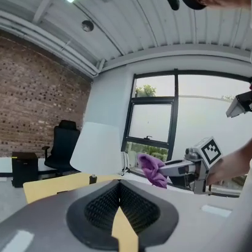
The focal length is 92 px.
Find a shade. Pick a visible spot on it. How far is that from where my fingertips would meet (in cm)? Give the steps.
Where the fingertips would meet: pixel (123, 176), depth ~ 11.0 cm
Shade: pixel (97, 148), depth ~ 30.5 cm
Forward = object depth - fingertip depth = 30.5 - 11.0 = 19.5 cm
Right of the fingertips ~ -7.8 cm
Down from the fingertips ~ -0.3 cm
Total distance = sqrt(forward**2 + right**2 + down**2) = sqrt(19.5**2 + (-7.8)**2 + (-0.3)**2) = 21.0 cm
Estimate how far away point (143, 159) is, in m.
0.23
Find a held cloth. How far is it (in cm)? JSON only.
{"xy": [152, 168], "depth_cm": 22.0}
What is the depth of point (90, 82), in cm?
230.8
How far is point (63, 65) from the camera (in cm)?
160.1
